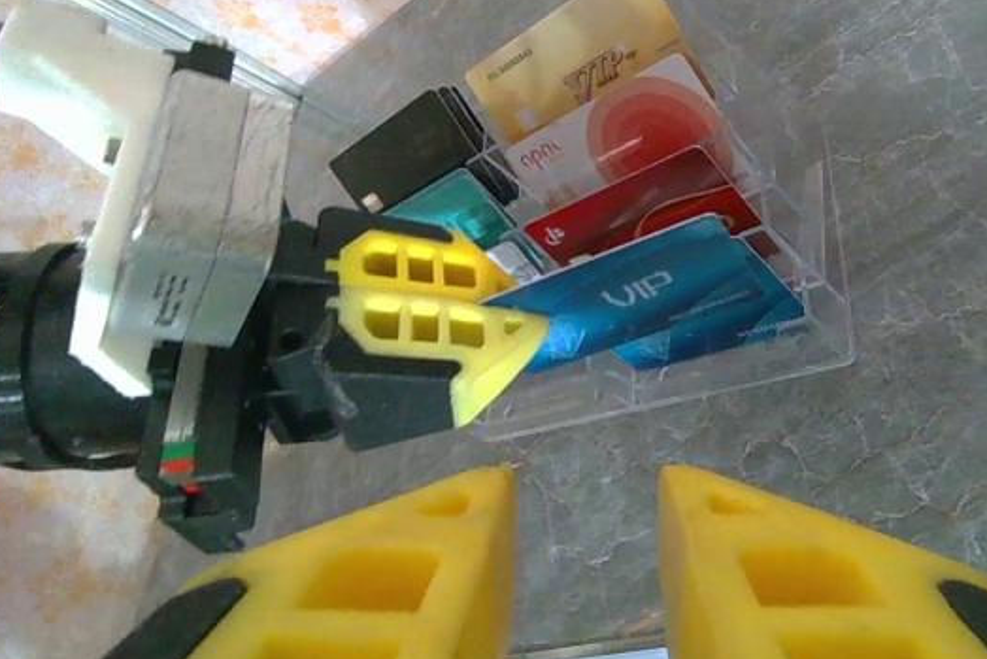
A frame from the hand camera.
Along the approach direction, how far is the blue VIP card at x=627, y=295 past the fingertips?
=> 0.124 metres
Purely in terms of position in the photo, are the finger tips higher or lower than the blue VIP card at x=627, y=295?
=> lower
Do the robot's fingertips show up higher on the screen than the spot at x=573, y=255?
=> no
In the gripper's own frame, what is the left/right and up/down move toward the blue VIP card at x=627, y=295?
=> right 0.012 metres, down 0.045 metres
